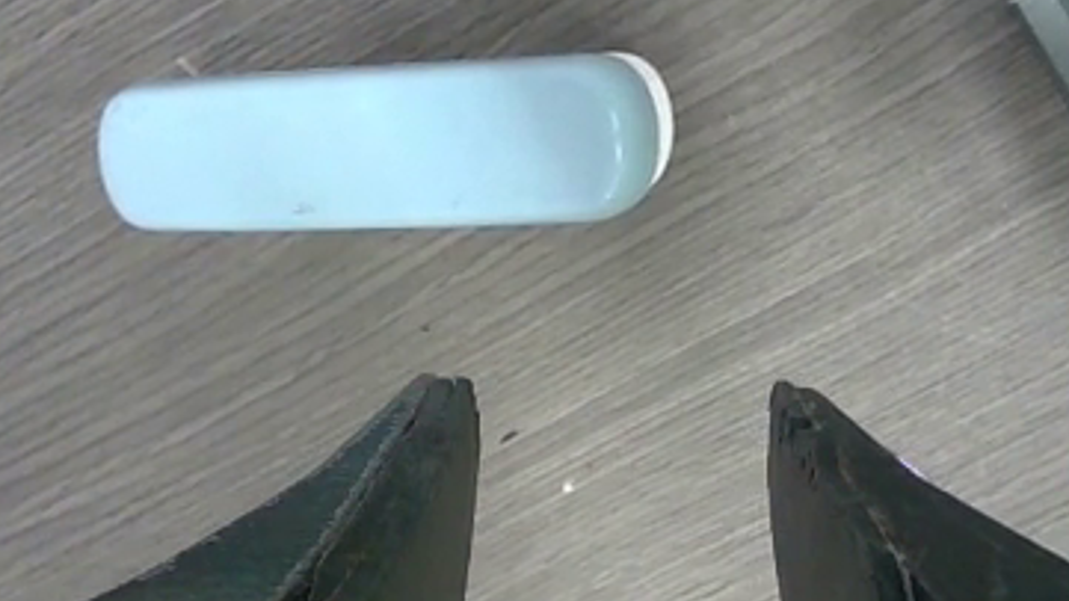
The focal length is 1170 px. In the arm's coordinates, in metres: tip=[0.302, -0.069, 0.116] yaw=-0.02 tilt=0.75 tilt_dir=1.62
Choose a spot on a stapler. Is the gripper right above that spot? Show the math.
Stapler: at (389, 146)
Going straight down, the gripper lands at: (649, 285)
Gap right in the image ≈ -0.042 m
Gap up in the image ≈ 0.031 m
Image right, in the arm's axes = (cos(yaw), sin(yaw)) = (cos(-0.02), sin(-0.02)) = (1.000, -0.020)
Image up, in the arm's axes = (-sin(yaw), cos(yaw)) = (0.020, 1.000)
Move = gap right × image right + gap up × image up = -0.042 × (1.000, -0.020) + 0.031 × (0.020, 1.000) = (-0.041, 0.032) m
Goal = tip + move = (0.302, -0.069) + (-0.041, 0.032) = (0.261, -0.037) m
Length of the move = √((-0.041)² + 0.032²) = 0.052 m
Lined up (within 0.02 m)? 0.052 ≥ 0.02, so no
